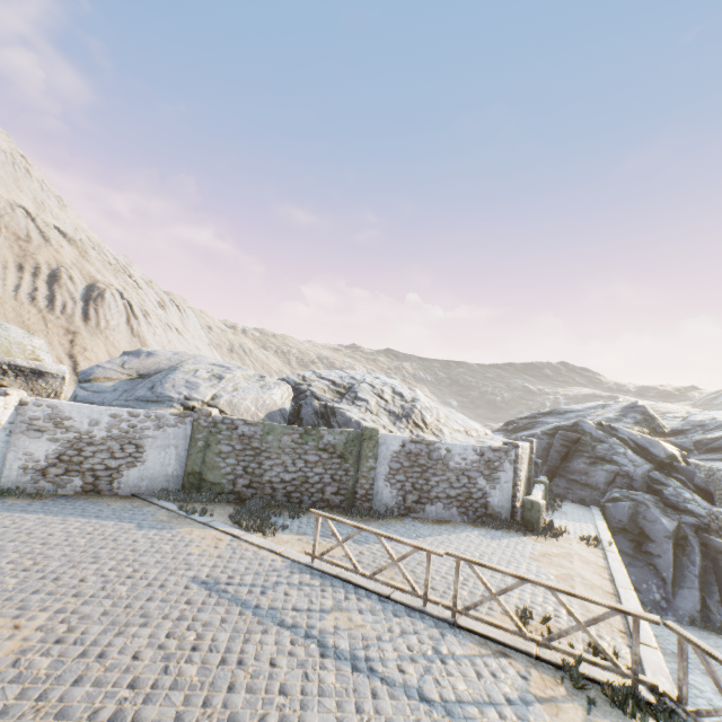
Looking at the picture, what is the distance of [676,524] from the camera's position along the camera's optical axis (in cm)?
1675

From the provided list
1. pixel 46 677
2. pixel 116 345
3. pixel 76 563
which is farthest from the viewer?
pixel 116 345

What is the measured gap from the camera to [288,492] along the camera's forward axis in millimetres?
13469

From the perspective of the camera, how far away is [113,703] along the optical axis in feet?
14.8

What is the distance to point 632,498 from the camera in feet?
58.5

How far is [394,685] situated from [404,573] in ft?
8.16

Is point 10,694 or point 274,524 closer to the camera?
point 10,694

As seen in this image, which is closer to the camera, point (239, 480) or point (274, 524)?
point (274, 524)

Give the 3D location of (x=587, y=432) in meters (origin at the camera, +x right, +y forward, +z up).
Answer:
(13.63, 21.75, -4.32)

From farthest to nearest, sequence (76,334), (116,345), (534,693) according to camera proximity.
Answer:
1. (116,345)
2. (76,334)
3. (534,693)

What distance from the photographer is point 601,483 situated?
63.4 ft

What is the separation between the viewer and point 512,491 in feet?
46.9

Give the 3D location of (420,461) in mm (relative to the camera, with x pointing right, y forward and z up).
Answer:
(2314, 14102, -3944)

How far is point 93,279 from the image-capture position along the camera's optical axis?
4056 cm

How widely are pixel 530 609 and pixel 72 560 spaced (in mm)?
10068

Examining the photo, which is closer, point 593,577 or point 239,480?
point 593,577

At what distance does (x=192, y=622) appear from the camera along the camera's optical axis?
625 centimetres

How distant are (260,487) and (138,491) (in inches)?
164

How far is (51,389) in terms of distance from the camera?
43.9 ft

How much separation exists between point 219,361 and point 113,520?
12.0 metres

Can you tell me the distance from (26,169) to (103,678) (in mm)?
79895

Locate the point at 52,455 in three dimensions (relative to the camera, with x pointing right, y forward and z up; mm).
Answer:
(-10203, 11938, -3115)

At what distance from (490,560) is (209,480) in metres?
9.81
